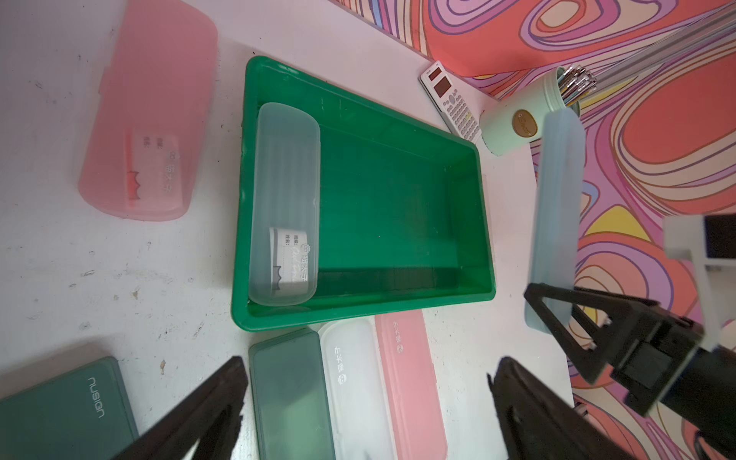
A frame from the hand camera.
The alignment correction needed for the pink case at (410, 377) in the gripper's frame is 5.5 cm right and 23.5 cm down.
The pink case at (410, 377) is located 28.9 cm from the end effector's fingertips.
